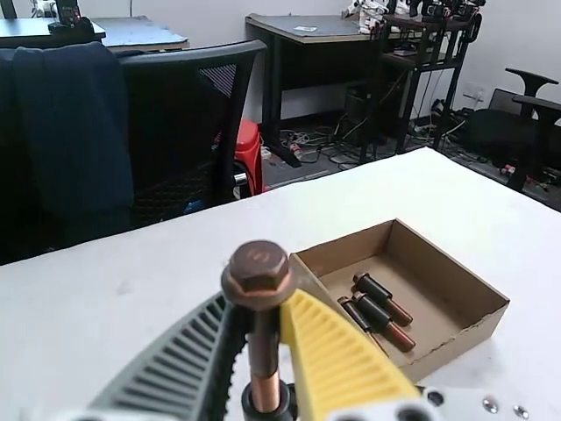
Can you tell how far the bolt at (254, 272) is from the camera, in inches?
4.0
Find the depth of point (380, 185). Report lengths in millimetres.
646
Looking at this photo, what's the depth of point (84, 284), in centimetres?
43.3
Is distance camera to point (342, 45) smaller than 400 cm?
yes
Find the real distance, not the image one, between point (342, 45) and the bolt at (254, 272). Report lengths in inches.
111.7
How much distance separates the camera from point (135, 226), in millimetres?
591
